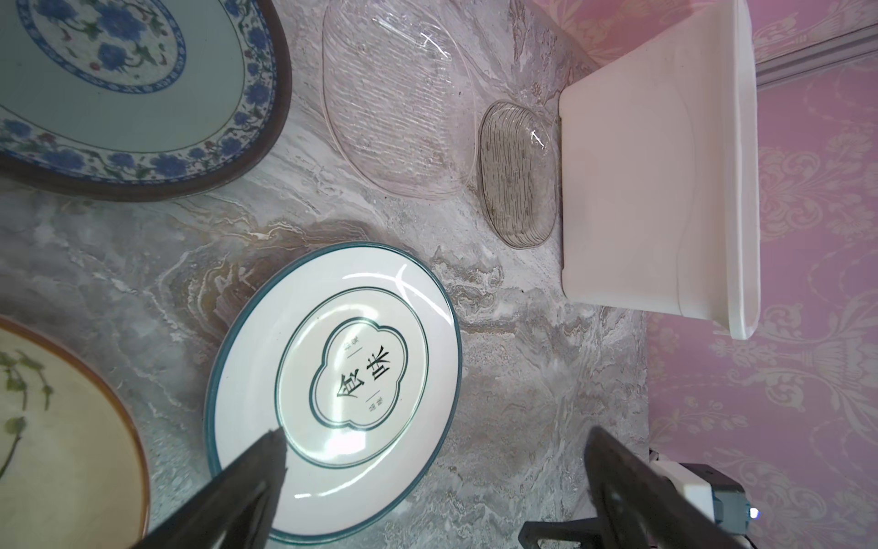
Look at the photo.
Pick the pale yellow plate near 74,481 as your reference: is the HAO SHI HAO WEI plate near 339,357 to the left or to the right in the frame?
Right

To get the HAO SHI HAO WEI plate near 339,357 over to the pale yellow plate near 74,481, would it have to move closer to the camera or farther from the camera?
Closer

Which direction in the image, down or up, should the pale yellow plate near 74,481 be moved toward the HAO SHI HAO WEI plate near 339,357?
Up

